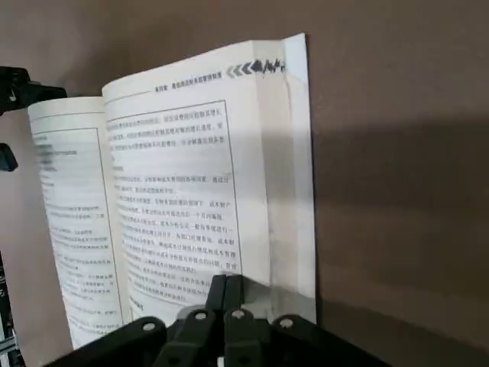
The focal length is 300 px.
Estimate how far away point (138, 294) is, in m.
0.209
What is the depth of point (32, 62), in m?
0.402
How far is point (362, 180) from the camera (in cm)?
11.1
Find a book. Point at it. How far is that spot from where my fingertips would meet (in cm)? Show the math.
Where the fingertips would meet: at (229, 288), depth ≈ 15.6 cm
Book: at (176, 175), depth ≈ 16.3 cm
Forward = object depth - fingertip depth = 16.3 - 15.6 = 0.7 cm
Right of the fingertips ≈ -3.0 cm
Down from the fingertips ≈ -6.0 cm
Total distance = √(forward² + right² + down²) = √(0.7² + (-3.0)² + (-6.0)²) = 6.7 cm
